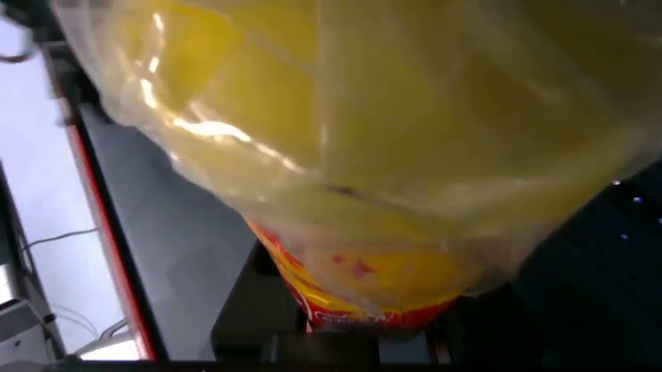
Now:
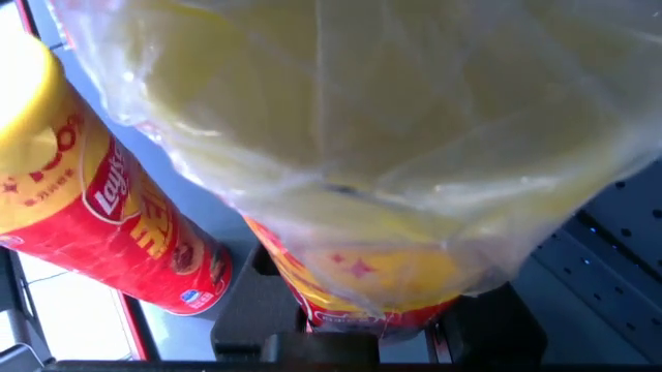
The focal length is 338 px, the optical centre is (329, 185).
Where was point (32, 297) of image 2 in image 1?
[32, 256]
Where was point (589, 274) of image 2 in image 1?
[628, 252]
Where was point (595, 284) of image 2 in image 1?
[634, 264]
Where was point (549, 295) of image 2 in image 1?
[579, 273]
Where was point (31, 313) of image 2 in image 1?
[29, 269]
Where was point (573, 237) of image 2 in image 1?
[615, 211]
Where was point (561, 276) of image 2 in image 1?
[594, 254]
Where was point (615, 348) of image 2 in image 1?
[651, 334]
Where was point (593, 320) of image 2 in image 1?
[627, 303]
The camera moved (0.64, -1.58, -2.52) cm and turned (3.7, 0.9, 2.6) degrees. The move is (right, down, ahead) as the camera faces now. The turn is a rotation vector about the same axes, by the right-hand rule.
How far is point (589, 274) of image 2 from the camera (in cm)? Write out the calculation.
In image 1: (628, 252)
Lens distortion: small
Corrected for the turn = (628, 252) rotated by (-3.7, -0.9, -2.6) degrees = (626, 260)
Parallax in x = 626 − 589 = 37 px
Pixels from centre = 626 − 329 = 297 px
Depth = (focal length × move right − pixels from centre × move ahead) ÷ parallax = (338 × 0.64 − 297 × (-2.52)) ÷ 37 = (216.32 − (-748.44)) ÷ 37 = 964.76 ÷ 37 = 26.1 cm
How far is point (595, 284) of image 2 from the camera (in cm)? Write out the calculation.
In image 1: (634, 264)
Lens distortion: small
Corrected for the turn = (634, 264) rotated by (-3.7, -0.9, -2.6) degrees = (633, 272)
Parallax in x = 633 − 595 = 38 px
Pixels from centre = 633 − 329 = 304 px
Depth = (focal length × move right − pixels from centre × move ahead) ÷ parallax = (338 × 0.64 − 304 × (-2.52)) ÷ 38 = (216.32 − (-766.08)) ÷ 38 = 982.4 ÷ 38 = 25.9 cm
